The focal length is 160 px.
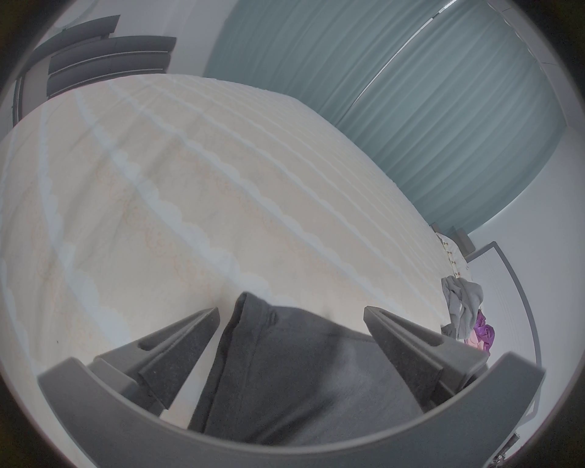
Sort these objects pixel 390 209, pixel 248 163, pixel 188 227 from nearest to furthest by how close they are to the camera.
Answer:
pixel 188 227 < pixel 248 163 < pixel 390 209

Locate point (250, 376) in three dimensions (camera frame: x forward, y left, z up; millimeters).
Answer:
(68, 23, -79)

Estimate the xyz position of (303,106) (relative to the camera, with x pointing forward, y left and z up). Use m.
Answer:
(0.789, -0.068, 0.768)

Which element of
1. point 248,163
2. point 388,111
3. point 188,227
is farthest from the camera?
point 388,111

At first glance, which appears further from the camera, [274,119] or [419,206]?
[419,206]

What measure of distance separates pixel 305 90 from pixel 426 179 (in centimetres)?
127.5

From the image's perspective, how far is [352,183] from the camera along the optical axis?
13.31 inches

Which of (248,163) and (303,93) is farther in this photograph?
(303,93)

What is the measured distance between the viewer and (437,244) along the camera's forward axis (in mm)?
762

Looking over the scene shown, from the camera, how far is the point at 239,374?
0.219ft

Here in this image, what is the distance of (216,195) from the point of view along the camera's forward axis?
0.423ft

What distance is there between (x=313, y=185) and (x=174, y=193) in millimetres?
179

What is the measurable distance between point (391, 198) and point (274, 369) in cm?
63.9

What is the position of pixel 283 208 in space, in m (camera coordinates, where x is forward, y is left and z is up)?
(0.166, 0.009, 0.027)

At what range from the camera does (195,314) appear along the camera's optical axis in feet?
0.232

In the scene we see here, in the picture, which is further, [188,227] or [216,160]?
[216,160]

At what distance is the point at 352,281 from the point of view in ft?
0.530

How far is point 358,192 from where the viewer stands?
329mm

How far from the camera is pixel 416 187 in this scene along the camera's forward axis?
1147 mm

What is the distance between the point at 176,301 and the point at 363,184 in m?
0.448

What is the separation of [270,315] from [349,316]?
0.081 metres

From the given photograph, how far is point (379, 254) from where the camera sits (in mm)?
227

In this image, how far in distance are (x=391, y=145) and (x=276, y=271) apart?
1.450 meters
